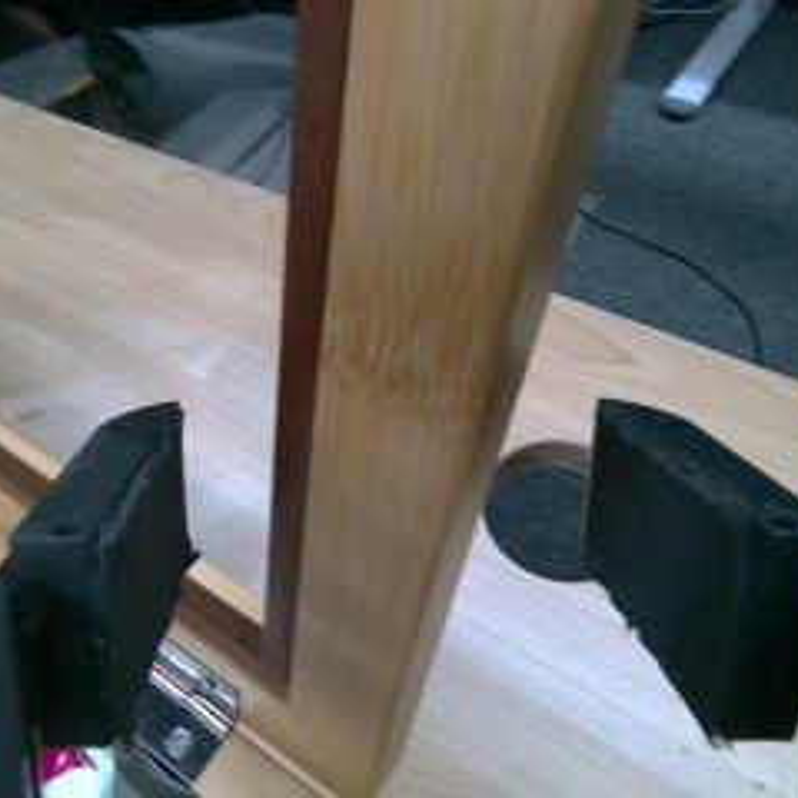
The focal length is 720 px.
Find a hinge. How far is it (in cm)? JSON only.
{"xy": [191, 699], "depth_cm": 13.6}
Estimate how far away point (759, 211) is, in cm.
120.6
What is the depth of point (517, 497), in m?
0.234
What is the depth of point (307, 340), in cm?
7.7
